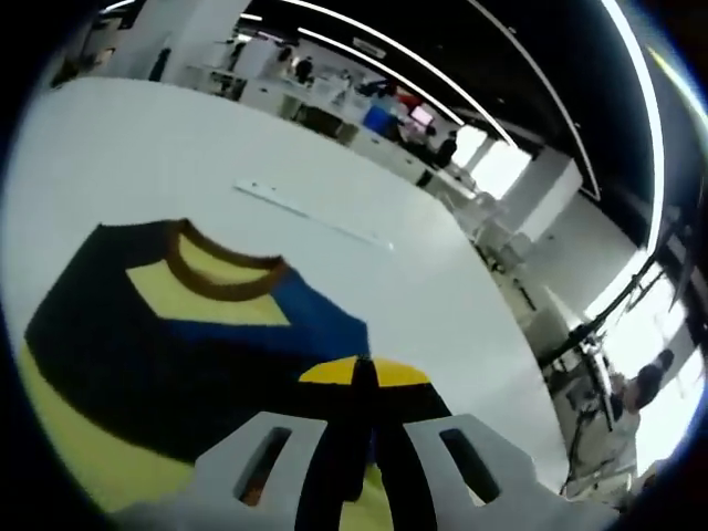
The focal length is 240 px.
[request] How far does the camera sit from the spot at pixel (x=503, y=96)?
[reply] 291.0 cm.
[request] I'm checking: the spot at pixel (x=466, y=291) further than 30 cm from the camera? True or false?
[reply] True.
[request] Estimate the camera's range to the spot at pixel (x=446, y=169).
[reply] 410.3 cm.
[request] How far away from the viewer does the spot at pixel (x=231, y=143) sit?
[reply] 40.8 cm.
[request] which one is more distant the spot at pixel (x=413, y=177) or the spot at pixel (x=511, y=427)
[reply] The spot at pixel (x=413, y=177).
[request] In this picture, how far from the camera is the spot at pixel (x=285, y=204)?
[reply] 35.3 cm.
